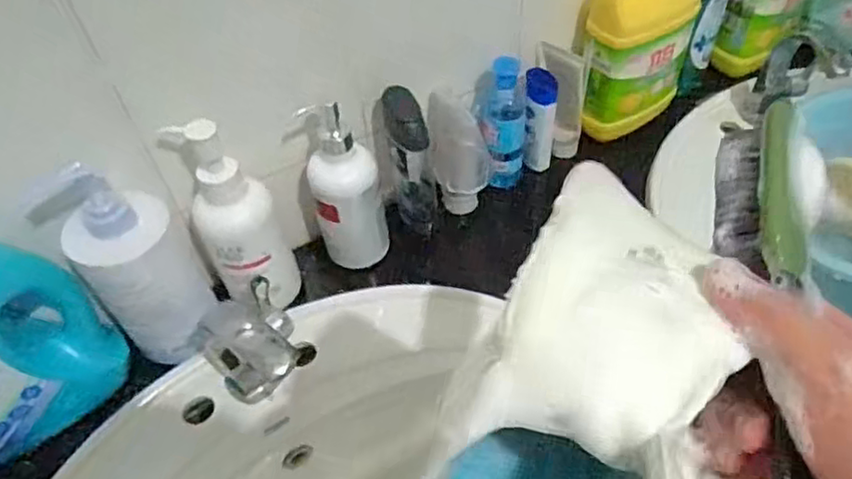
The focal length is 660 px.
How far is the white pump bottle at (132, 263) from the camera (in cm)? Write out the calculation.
Edges: (44, 183), (192, 355)
True size ≈ 19.6 cm
Apparent size = √((192 − 44)² + (355 − 183)²) = 227 px
Distance from the camera = focal length × true size / apparent size = 660 × 19.6 / 227 = 57.0 cm
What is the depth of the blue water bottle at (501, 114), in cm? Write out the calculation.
Edges: (505, 55), (505, 189)
True size ≈ 15.1 cm
Apparent size = 189 − 55 = 134 px
Distance from the camera = focal length × true size / apparent size = 660 × 15.1 / 134 = 74.4 cm
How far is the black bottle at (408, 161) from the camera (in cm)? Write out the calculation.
Edges: (398, 85), (425, 236)
True size ≈ 16.1 cm
Apparent size = √((425 − 398)² + (236 − 85)²) = 153 px
Distance from the camera = focal length × true size / apparent size = 660 × 16.1 / 153 = 69.5 cm
